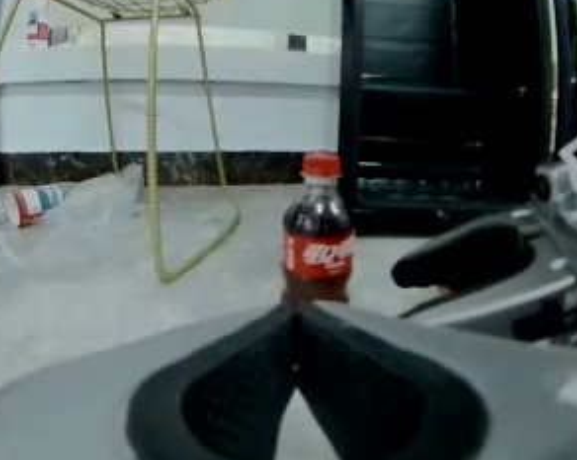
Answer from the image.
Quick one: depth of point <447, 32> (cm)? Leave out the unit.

58.8

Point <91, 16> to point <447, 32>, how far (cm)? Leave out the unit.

87.2

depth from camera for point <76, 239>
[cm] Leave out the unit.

42.8

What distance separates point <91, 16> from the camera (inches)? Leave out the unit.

19.1

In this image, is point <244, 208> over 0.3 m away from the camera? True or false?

true

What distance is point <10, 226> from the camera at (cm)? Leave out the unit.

43.5

